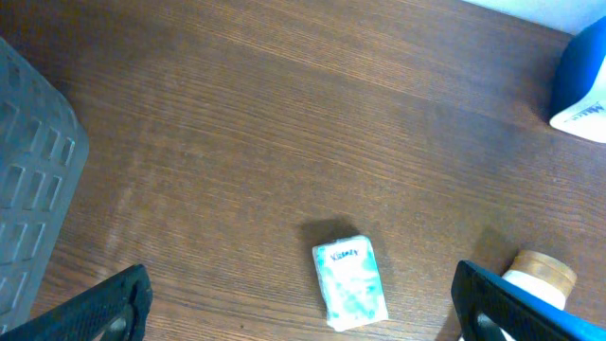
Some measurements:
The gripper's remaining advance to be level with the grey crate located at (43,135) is 13.1 cm.
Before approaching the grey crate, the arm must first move 18.3 cm left and 0.1 cm up.
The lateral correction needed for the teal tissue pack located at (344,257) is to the right.
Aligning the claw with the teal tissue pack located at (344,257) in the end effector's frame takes 3.6 cm right and 12.1 cm down.
